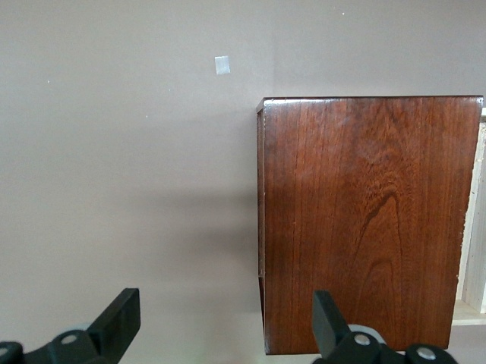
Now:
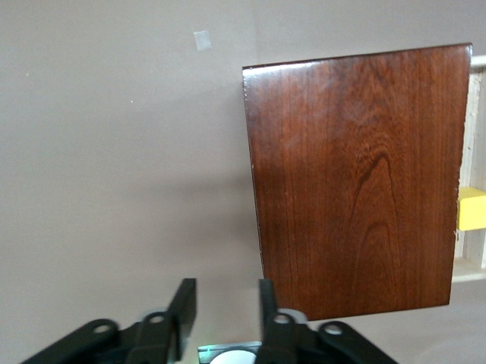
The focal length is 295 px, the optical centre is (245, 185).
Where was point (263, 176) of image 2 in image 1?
[274, 204]
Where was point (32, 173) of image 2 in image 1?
[39, 177]
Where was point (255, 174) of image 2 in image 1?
[266, 202]
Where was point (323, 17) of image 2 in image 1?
[339, 55]
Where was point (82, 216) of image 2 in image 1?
[83, 224]
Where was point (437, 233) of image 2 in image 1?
[440, 275]
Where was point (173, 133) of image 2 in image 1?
[184, 150]
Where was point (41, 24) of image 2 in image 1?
[69, 36]
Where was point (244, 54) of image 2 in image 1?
[261, 82]
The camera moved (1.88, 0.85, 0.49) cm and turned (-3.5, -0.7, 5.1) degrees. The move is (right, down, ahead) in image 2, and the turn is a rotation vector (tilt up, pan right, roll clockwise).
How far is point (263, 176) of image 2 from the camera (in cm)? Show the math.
Same point in image 1: (274, 204)
Lens distortion: small
With the camera's turn undone = (274, 204) rotated by (3.5, 0.7, -5.1) degrees = (278, 183)
Disparity in x = 278 - 263 = 15 px
Pixels from centre = 278 - 245 = 33 px
Depth = (focal length * move right - pixels from centre * move ahead) / disparity = (295 * 1.88 - 33 * 0.49) / 15 = (554.6 - 16.17) / 15 = 538.43 / 15 = 35.9 cm
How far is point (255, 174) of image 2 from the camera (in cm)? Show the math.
Same point in image 1: (266, 202)
Lens distortion: small
With the camera's turn undone = (266, 202) rotated by (3.5, 0.7, -5.1) degrees = (270, 182)
Disparity in x = 270 - 255 = 15 px
Pixels from centre = 270 - 245 = 25 px
Depth = (focal length * move right - pixels from centre * move ahead) / disparity = (295 * 1.88 - 25 * 0.49) / 15 = (554.6 - 12.25) / 15 = 542.35 / 15 = 36.2 cm
